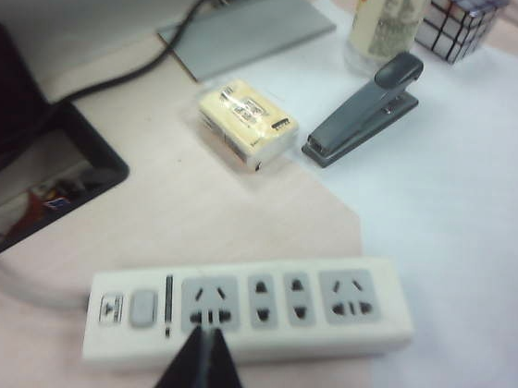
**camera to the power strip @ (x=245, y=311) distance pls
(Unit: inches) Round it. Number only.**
10

